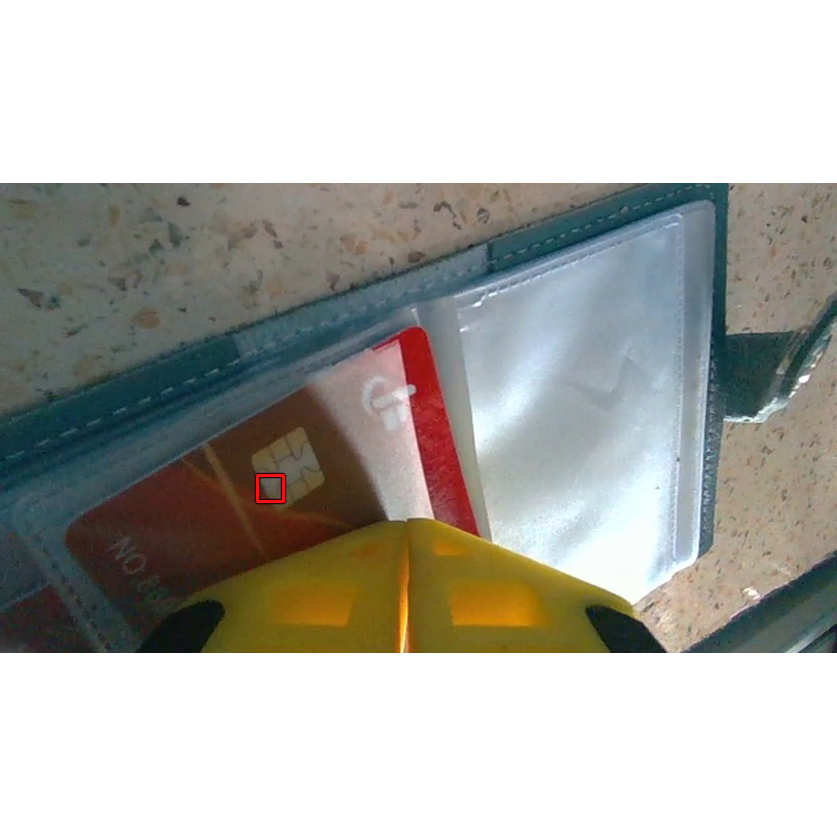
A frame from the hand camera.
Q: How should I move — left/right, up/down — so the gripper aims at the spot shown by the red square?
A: 0.8 inches to the left and 0.8 inches up
